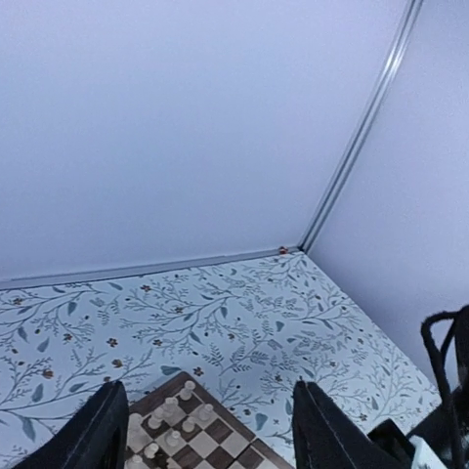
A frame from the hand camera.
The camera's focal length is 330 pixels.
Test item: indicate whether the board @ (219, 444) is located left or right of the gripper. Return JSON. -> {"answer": "right"}
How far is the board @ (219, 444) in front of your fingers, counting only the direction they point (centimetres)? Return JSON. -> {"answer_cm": 15.4}
